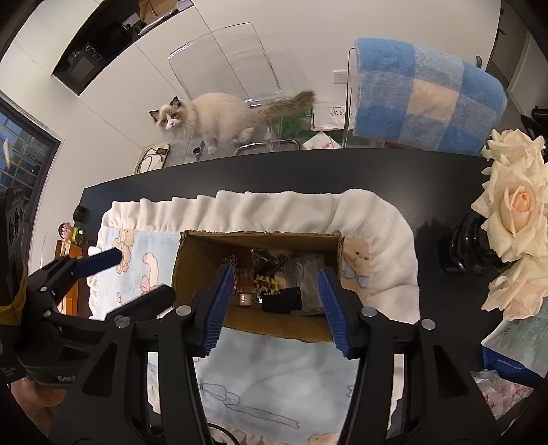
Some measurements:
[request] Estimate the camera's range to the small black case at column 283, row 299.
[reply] 262 millimeters
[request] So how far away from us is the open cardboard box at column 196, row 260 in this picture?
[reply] 251 millimeters
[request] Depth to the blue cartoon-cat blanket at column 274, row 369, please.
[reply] 259 millimeters
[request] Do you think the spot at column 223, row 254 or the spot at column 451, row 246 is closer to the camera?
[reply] the spot at column 451, row 246
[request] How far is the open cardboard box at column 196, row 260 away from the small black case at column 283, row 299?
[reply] 122 millimeters
